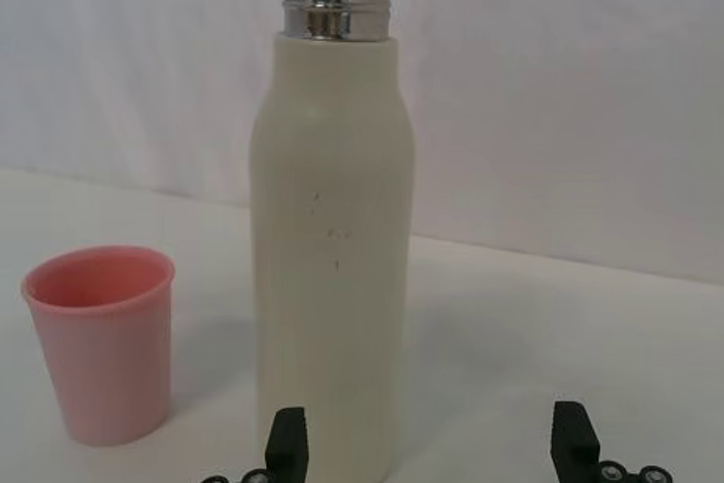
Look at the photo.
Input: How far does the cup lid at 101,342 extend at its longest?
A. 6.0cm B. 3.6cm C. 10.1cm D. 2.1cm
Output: C
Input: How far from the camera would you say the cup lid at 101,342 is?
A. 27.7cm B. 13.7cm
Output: A
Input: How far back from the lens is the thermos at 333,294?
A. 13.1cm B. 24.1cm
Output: B
